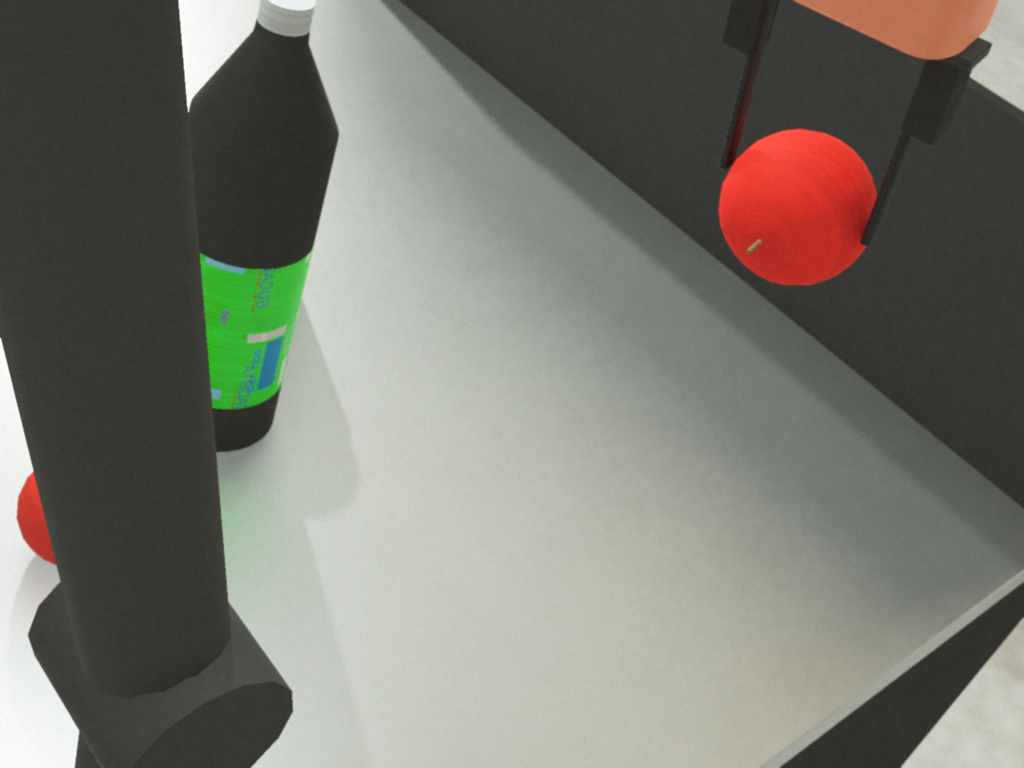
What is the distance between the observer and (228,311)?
80.7 cm

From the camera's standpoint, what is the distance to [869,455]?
1.094 meters

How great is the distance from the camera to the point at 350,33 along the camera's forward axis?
55.43 inches

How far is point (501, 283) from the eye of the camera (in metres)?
1.131

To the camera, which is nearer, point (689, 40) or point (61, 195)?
point (61, 195)

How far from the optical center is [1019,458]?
1.090m

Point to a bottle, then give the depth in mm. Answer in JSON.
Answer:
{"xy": [258, 210], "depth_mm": 762}

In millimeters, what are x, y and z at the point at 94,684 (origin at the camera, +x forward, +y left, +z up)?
(503, 160, -115)

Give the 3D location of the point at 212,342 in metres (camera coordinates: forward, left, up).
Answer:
(0.822, 0.188, 0.026)

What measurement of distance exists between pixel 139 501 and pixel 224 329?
41.7cm

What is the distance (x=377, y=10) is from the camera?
1.469 meters

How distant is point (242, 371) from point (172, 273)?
49.3 cm

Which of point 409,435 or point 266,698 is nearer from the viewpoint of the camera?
point 266,698

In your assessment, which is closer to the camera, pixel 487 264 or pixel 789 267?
pixel 789 267

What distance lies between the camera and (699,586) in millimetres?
918

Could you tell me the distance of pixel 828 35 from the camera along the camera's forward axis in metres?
1.116

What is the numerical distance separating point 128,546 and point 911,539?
2.446 feet

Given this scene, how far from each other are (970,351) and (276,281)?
0.605 metres
